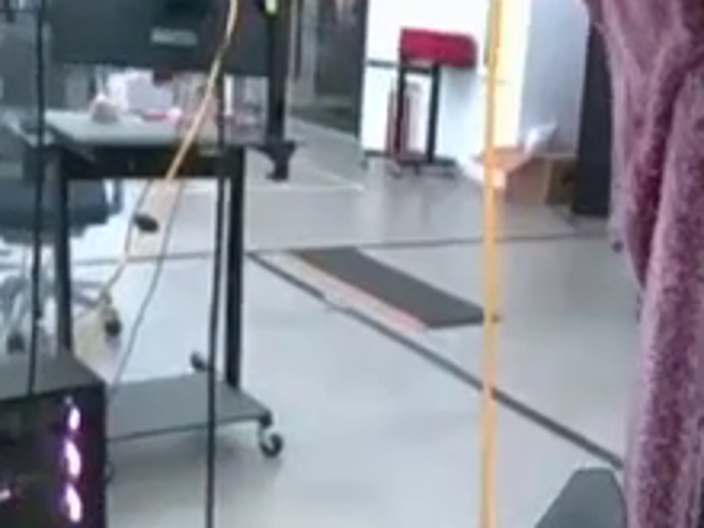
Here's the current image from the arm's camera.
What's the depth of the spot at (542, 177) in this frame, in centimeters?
631.9
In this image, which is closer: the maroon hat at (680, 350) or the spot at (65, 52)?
maroon hat at (680, 350)
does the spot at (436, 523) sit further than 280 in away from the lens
No
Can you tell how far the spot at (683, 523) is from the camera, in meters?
0.084
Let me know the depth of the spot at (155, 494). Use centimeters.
299.3
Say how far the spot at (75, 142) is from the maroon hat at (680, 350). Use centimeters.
285.7
